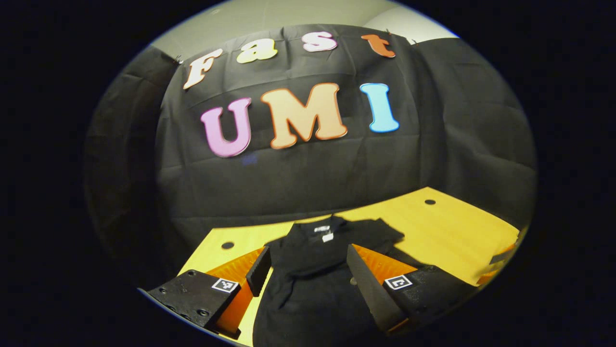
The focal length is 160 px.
Of the two, the black garment located at (x=317, y=270) and the surface at (x=186, y=166), which one is farther back? Answer in a sentence.
=> Looking at the black garment located at (x=317, y=270) and the surface at (x=186, y=166), the one further back is the surface at (x=186, y=166).
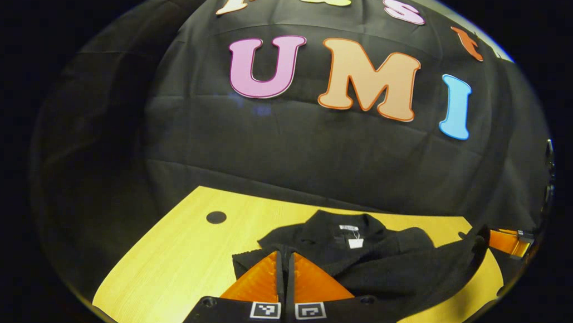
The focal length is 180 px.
Of the two, the yellow wooden tabletop located at (x=172, y=263) and the surface at (x=361, y=243), which one is farther back? Answer in a sentence.
=> Looking at the yellow wooden tabletop located at (x=172, y=263) and the surface at (x=361, y=243), the one further back is the surface at (x=361, y=243).
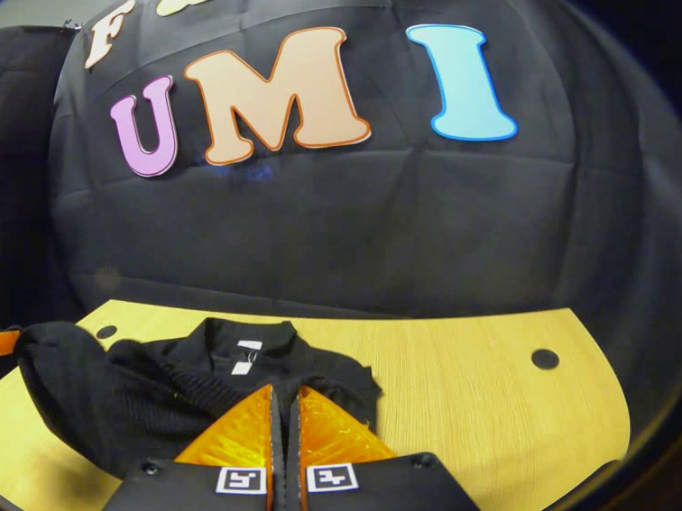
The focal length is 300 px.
Of the two, the bare tabletop located at (x=474, y=396) and the surface at (x=422, y=299), which one is farther back? Answer in a sentence.
=> Looking at the bare tabletop located at (x=474, y=396) and the surface at (x=422, y=299), the one further back is the surface at (x=422, y=299).
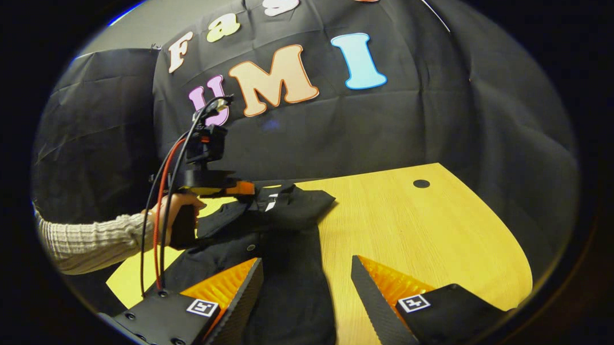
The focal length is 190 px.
Of the two, the yellow counter located at (x=442, y=238) and the surface at (x=261, y=204), which one is farther back? Answer in a sentence.
=> Looking at the yellow counter located at (x=442, y=238) and the surface at (x=261, y=204), the one further back is the surface at (x=261, y=204).
